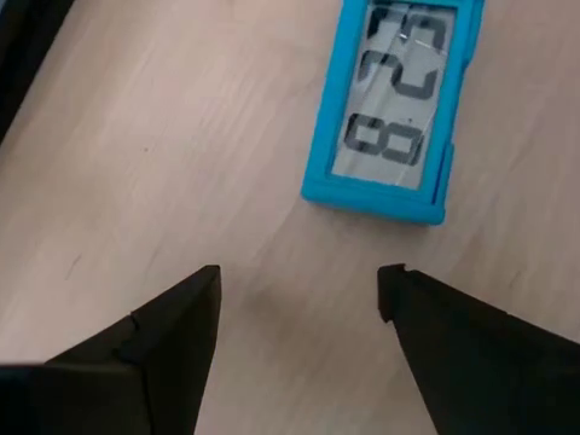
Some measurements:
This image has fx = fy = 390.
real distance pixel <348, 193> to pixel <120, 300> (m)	0.070
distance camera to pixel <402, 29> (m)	0.099
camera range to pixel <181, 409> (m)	0.074
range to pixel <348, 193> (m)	0.095
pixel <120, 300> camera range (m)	0.109
